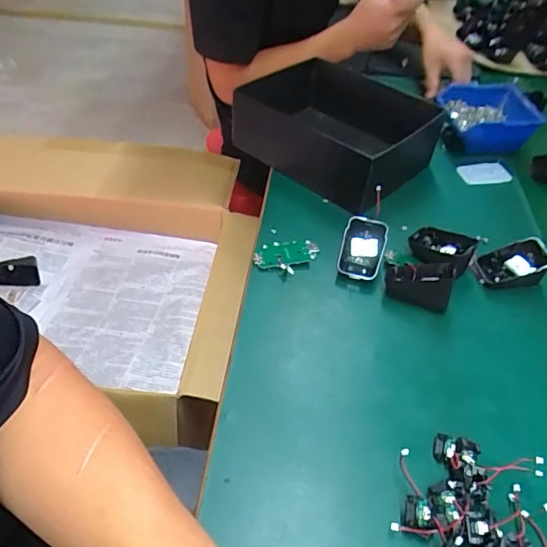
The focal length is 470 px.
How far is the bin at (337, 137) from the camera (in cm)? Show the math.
Endpoints: (235, 92), (424, 169)
Real size ≈ 28.6 cm
Apparent size = √((424 − 235)² + (169 − 92)²) = 204 px
Depth = focal length × real size / apparent size = 470 × 28.6 / 204 = 65.9 cm
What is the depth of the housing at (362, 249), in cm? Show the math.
Endpoints: (369, 218), (355, 280)
Real size ≈ 7.0 cm
Apparent size = √((369 − 355)² + (280 − 218)²) = 64 px
Depth = focal length × real size / apparent size = 470 × 7.0 / 64 = 51.4 cm
